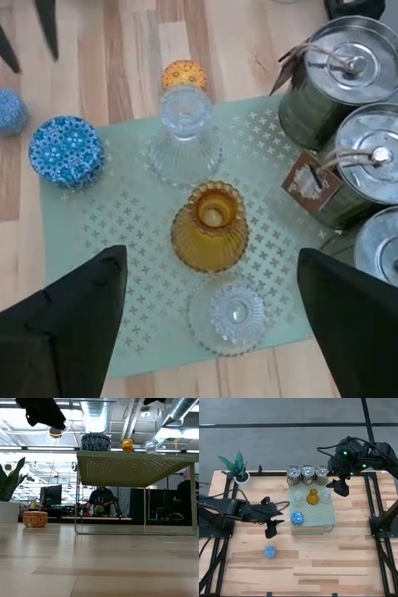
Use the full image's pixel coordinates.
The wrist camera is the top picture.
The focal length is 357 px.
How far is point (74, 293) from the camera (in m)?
0.072
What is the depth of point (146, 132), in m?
0.354
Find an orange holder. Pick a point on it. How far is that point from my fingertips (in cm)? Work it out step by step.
Where the fingertips would meet: pixel (214, 261), depth ≈ 10.9 cm
Orange holder: pixel (185, 75), depth ≈ 49.6 cm
Forward = object depth - fingertip depth = 49.6 - 10.9 = 38.7 cm
Right of the fingertips ≈ -0.3 cm
Down from the fingertips ≈ -19.3 cm
Distance = √(forward² + right² + down²) = √(38.7² + (-0.3)² + (-19.3)²) = 43.2 cm
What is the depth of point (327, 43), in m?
0.277
